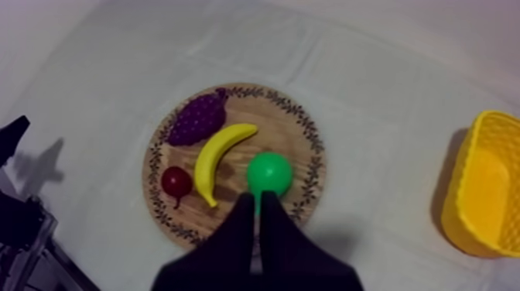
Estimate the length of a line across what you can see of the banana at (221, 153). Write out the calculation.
Real span ≈ 12.7 cm
Edges: (200, 193), (238, 123)
Span in pixels = √((238 − 200)² + (193 − 123)²) = 80 px
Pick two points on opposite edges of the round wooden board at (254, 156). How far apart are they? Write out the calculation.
Real span ≈ 30.7 cm
Edges: (143, 180), (322, 142)
Span in pixels = √((322 − 143)² + (180 − 142)²) = 183 px
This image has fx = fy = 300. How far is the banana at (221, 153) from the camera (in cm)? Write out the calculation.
Depth = focal length × real span ÷ span in pixels = 300 × 12.7 ÷ 80 = 47.6 cm
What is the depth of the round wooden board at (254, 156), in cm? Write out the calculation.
Depth = focal length × real span ÷ span in pixels = 300 × 30.7 ÷ 183 = 50.3 cm
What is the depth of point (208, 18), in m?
0.65
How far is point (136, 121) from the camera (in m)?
0.55
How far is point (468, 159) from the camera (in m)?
0.34
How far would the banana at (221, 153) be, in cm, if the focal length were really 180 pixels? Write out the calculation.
Depth = focal length × real span ÷ span in pixels = 180 × 12.7 ÷ 80 = 28.6 cm
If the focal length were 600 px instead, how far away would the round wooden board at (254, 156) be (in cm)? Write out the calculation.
Depth = focal length × real span ÷ span in pixels = 600 × 30.7 ÷ 183 = 100.7 cm
